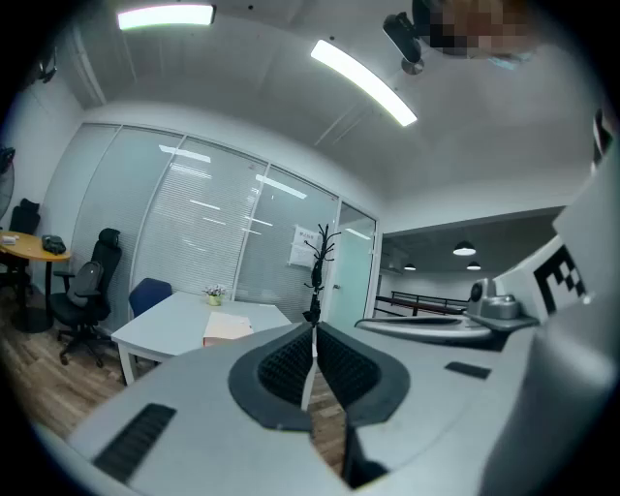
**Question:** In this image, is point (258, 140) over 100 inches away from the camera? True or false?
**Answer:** false

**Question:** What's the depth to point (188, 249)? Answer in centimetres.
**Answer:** 113.3

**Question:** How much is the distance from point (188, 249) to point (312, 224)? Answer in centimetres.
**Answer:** 137.7

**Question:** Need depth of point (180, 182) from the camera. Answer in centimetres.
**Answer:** 110.3

